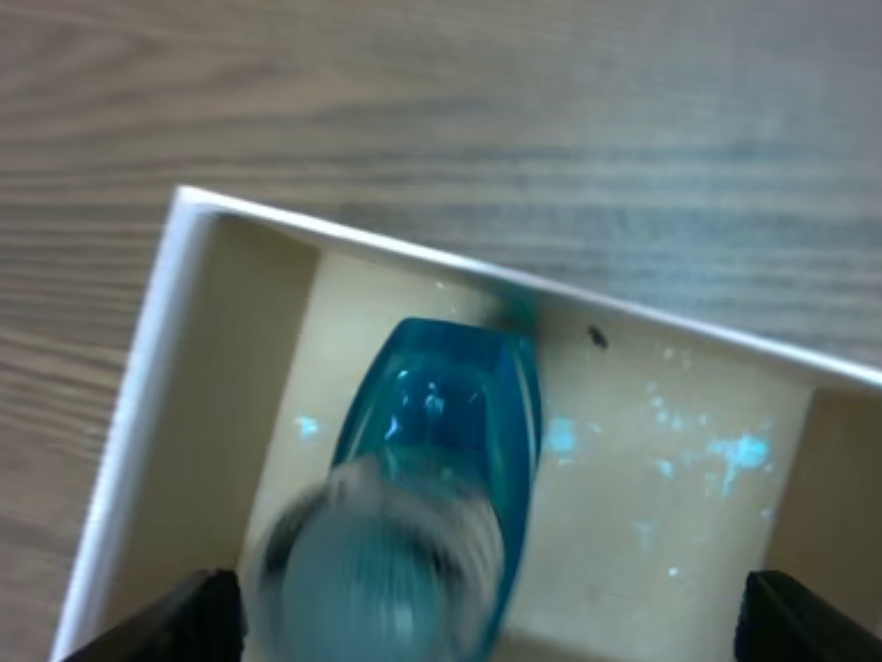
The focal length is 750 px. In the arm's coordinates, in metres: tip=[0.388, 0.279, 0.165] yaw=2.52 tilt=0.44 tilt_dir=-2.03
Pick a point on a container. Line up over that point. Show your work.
Container: at (747, 454)
Spot straight below the gripper: (518, 441)
Error right in the picture ≈ 0.080 m
Error up in the picture ≈ -0.003 m
Picture right, in the arm's axes = (cos(yaw), sin(yaw)) = (cos(2.52), sin(2.52)) = (-0.813, 0.582)
Picture up, in the arm's axes = (-sin(yaw), cos(yaw)) = (-0.582, -0.813)
Move = error right × picture right + error up × picture up = 0.080 × (-0.813, 0.582) + (-0.003) × (-0.582, -0.813) = (-0.063, 0.049) m
Target = tip + move = (0.388, 0.279) + (-0.063, 0.049) = (0.325, 0.328) m
Length of the move = √((-0.063)² + 0.049²) = 0.080 m
Lined up to begin with (within 0.02 m)? 0.080 ≥ 0.02, so no
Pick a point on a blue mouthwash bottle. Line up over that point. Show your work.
Blue mouthwash bottle: at (381, 580)
Spot straight below the gripper: (518, 441)
Error right in the picture ≈ -0.021 m
Error up in the picture ≈ -0.009 m
Picture right, in the arm's axes = (cos(yaw), sin(yaw)) = (cos(2.52), sin(2.52)) = (-0.813, 0.582)
Picture up, in the arm's axes = (-sin(yaw), cos(yaw)) = (-0.582, -0.813)
Move = error right × picture right + error up × picture up = -0.021 × (-0.813, 0.582) + (-0.009) × (-0.582, -0.813) = (0.022, -0.005) m
Target = tip + move = (0.388, 0.279) + (0.022, -0.005) = (0.410, 0.274) m
Length of the move = √(0.022² + (-0.005)²) = 0.023 m
Lined up to begin with (within 0.02 m)? 0.023 ≥ 0.02, so no
